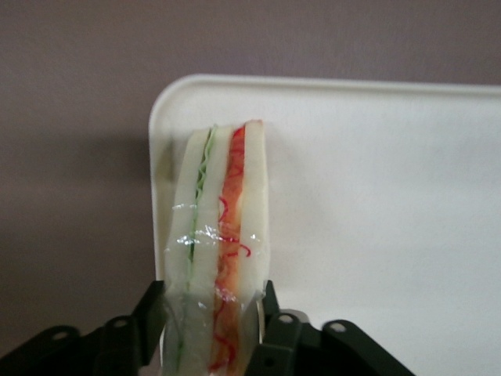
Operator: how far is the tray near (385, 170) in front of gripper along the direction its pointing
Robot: About 57 millimetres.
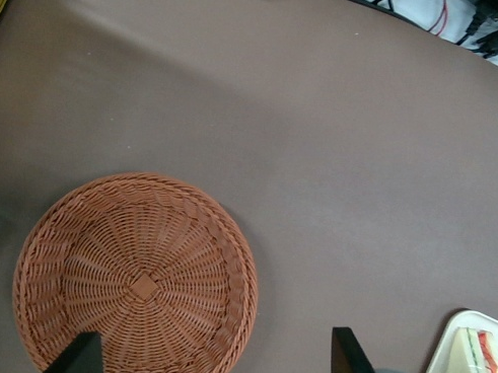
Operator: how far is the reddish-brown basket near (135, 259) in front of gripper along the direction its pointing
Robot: About 345 millimetres.
